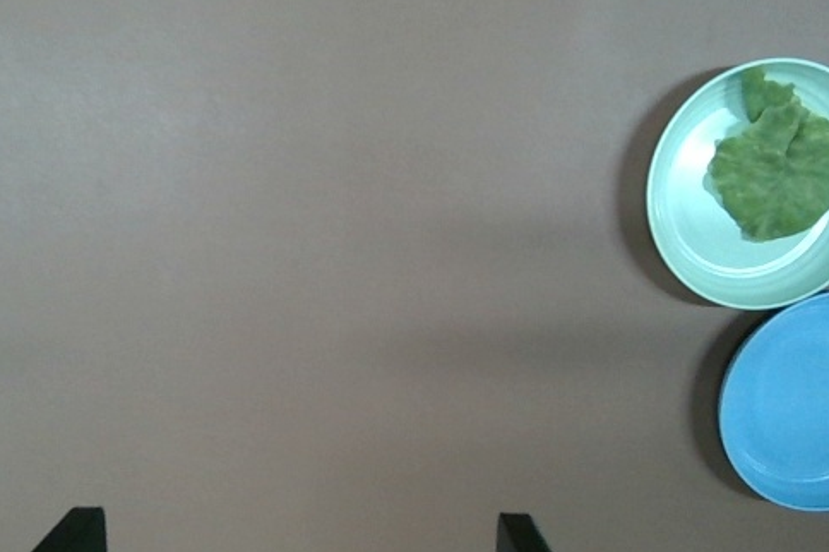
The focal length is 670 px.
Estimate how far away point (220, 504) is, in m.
0.587
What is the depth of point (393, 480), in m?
0.588
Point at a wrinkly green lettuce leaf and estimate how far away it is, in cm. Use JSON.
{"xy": [775, 170], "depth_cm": 53.2}
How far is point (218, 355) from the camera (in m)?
0.564
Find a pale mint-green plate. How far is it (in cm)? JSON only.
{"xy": [740, 273], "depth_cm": 55.2}
